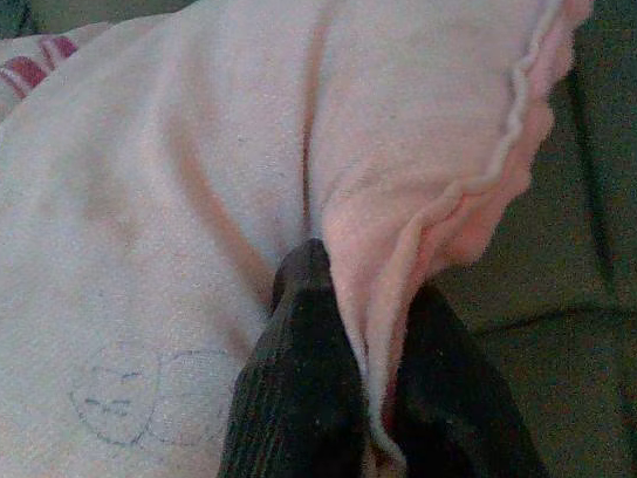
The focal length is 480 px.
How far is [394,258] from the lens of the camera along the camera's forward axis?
0.221 feet

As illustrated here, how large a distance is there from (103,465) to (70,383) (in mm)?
17

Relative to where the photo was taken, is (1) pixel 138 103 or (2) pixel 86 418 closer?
(2) pixel 86 418

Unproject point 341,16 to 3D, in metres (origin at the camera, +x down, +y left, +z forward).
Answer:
(-0.057, -0.006, 0.120)

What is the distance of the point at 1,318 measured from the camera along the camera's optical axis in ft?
0.336

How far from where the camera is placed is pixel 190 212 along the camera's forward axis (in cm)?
10.6

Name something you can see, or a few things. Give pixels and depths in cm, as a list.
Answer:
- hem (408,270): 6.6 cm

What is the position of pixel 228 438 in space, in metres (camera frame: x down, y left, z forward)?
(0.026, 0.011, 0.061)

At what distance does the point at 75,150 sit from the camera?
4.91 inches

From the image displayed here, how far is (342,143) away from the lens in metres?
0.098

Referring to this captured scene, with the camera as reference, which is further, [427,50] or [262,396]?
[427,50]

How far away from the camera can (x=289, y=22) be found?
0.412 feet

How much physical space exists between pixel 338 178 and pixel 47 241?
7.3cm

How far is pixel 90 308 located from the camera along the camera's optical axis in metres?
0.096

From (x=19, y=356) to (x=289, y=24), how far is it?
101 millimetres

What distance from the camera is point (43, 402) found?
0.286ft

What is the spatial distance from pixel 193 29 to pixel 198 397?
113 millimetres

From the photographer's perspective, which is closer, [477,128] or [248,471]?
[248,471]
